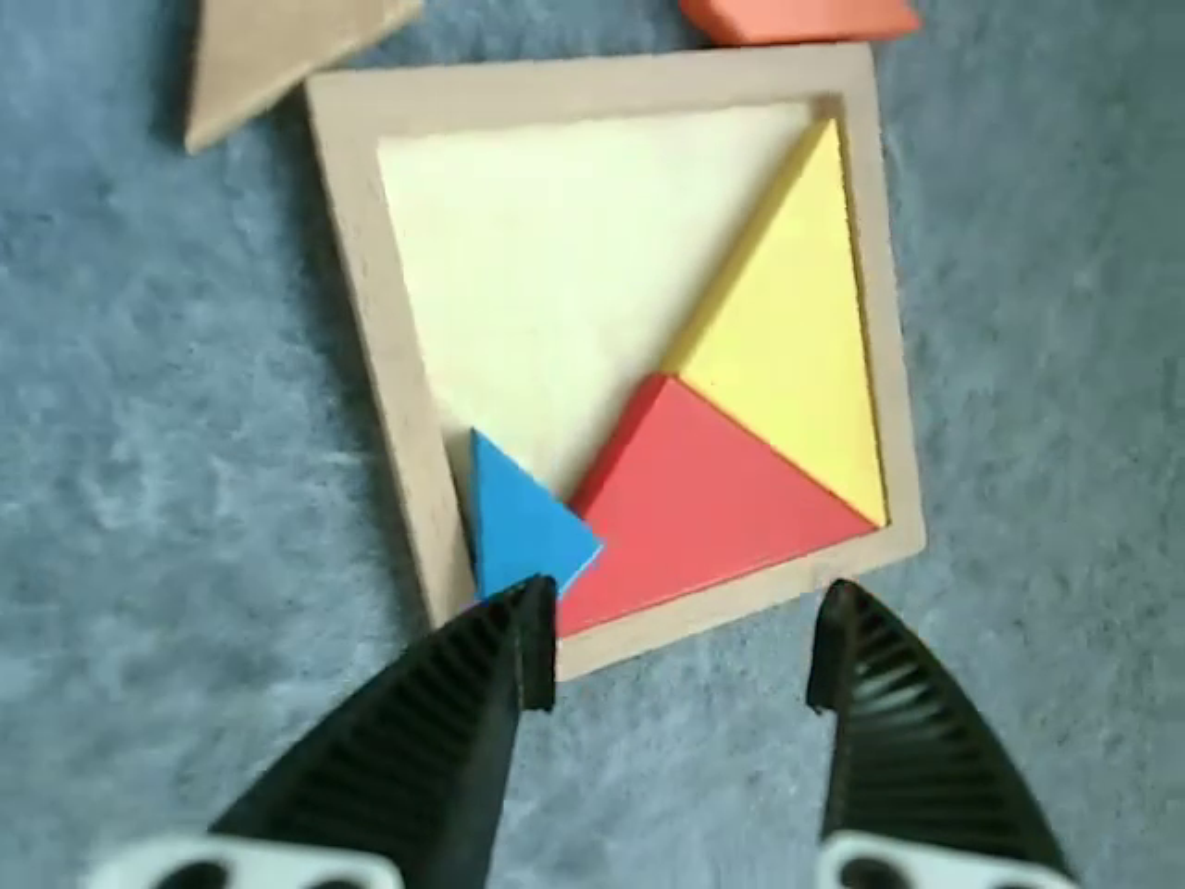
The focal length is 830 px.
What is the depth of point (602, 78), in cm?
16.2
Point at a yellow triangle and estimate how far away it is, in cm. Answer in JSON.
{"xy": [797, 334], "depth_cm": 18.6}
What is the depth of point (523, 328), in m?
0.17
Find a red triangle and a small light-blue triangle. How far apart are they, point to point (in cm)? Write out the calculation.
Red triangle: pixel (713, 491), depth ≈ 18.1 cm
Small light-blue triangle: pixel (519, 528), depth ≈ 15.8 cm
Difference across the image ≈ 4.0 cm
Depth difference = 18.1 − 15.8 = 2.3 cm
Straight-line distance = √(difference across the image² + depth difference²) = √(4.0² + 2.3²) = 4.6 cm
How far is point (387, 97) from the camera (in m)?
0.14
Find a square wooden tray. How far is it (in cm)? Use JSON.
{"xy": [593, 93], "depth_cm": 16.2}
